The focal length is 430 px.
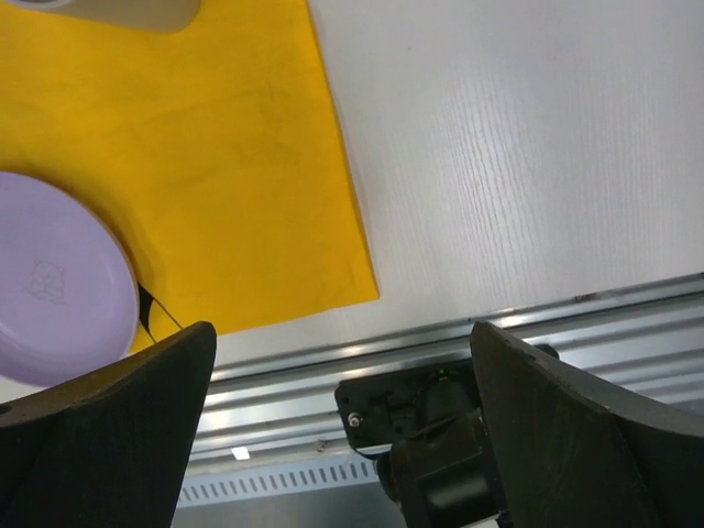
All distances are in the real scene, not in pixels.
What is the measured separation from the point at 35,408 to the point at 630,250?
15.41 inches

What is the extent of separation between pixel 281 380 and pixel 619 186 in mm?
330

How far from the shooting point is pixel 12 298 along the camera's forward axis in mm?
394

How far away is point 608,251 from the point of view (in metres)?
0.346

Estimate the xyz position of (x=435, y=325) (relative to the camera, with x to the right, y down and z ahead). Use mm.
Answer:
(73, 50, 378)

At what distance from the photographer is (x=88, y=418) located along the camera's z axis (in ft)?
0.250

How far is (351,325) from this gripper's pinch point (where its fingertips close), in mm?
236

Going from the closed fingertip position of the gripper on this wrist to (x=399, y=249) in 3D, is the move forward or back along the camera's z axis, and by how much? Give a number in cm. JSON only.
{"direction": "forward", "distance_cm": 20.8}

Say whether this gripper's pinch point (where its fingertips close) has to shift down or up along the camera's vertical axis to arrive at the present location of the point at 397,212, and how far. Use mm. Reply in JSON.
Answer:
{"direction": "up", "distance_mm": 64}

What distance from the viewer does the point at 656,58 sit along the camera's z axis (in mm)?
300

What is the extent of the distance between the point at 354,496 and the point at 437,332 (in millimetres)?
202

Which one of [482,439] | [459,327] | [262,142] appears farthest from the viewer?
[459,327]

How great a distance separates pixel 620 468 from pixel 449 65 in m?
0.303

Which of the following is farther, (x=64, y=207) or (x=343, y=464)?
(x=343, y=464)

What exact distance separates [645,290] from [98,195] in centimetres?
46.6

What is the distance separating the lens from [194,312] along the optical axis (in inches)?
15.28

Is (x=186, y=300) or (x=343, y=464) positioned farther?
(x=343, y=464)

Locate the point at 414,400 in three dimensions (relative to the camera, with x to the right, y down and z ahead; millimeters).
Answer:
(55, 118, 381)

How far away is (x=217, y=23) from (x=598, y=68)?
0.277 metres

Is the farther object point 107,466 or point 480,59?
point 480,59

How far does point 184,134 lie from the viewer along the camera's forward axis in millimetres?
338

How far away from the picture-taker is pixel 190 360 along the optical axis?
125 mm

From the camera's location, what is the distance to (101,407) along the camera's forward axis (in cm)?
8.0

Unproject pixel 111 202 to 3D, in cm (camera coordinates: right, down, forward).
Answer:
(-20.2, -5.5, 36.0)

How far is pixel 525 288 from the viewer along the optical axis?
361mm

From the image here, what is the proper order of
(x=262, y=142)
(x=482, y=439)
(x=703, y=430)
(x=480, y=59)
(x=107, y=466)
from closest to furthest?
(x=703, y=430), (x=107, y=466), (x=482, y=439), (x=480, y=59), (x=262, y=142)

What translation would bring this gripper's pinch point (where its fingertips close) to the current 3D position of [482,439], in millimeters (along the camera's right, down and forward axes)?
(83, 84, 111)
